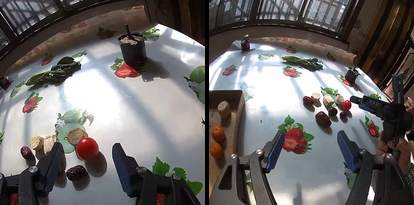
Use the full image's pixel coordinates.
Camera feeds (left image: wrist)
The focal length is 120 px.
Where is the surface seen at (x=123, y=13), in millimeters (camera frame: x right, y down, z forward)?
(97, -360, 399)

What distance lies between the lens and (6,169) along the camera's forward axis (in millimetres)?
178

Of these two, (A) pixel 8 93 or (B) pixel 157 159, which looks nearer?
(B) pixel 157 159

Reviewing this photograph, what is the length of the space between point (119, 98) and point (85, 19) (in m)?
1.030

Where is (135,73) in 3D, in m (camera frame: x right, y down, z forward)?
(0.069, -0.060, 0.249)

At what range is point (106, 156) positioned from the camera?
15.7 centimetres

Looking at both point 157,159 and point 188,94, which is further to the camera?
point 188,94

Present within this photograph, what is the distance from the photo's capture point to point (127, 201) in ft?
0.360

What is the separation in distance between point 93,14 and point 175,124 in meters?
1.112

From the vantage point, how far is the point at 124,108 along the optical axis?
0.200 metres

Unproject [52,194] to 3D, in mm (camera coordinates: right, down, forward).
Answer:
(-69, 134, 134)

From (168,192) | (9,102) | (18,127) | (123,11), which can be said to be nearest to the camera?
(168,192)

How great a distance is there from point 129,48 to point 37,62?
0.450 m

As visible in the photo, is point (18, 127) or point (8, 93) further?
point (8, 93)

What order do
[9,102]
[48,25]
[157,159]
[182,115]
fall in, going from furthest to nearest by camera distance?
[48,25], [9,102], [182,115], [157,159]

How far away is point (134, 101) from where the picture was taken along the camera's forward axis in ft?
0.670

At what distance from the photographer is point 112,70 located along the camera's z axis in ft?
0.911

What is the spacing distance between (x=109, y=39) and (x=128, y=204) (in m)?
0.460

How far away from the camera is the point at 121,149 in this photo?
104mm

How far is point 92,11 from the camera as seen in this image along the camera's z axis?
2.873 feet

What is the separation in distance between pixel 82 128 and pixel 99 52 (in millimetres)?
252

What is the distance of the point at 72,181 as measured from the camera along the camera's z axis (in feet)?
0.471

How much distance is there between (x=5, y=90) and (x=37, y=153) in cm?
48.5
